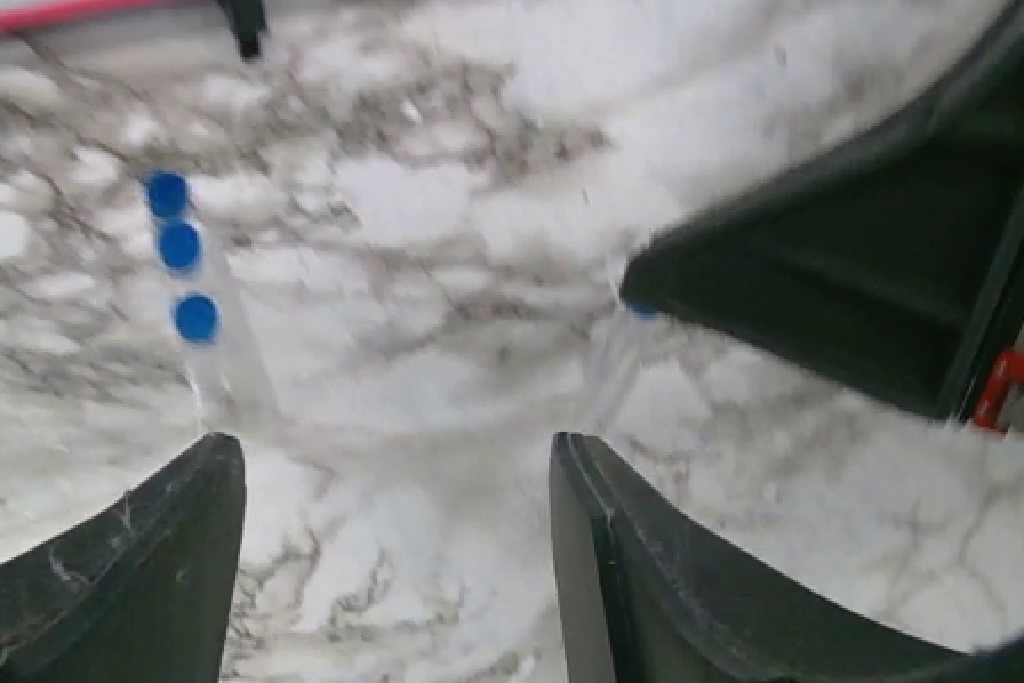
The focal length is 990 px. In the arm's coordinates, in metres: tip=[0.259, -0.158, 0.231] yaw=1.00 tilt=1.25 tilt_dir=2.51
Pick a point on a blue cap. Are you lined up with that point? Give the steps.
Blue cap: at (195, 314)
Going straight down, the gripper lands at: (311, 607)
Gap right in the image ≈ -0.043 m
Gap up in the image ≈ 0.074 m
Image right, in the arm's axes = (cos(yaw), sin(yaw)) = (cos(1.00), sin(1.00)) = (0.540, 0.841)
Image up, in the arm's axes = (-sin(yaw), cos(yaw)) = (-0.841, 0.540)
Move = gap right × image right + gap up × image up = -0.043 × (0.540, 0.841) + 0.074 × (-0.841, 0.540) = (-0.085, 0.004) m
New position = tip + move = (0.259, -0.158) + (-0.085, 0.004) = (0.174, -0.154) m
Length of the move = √((-0.085)² + 0.004²) = 0.085 m
Lined up (within 0.02 m)? 0.085 ≥ 0.02, so no
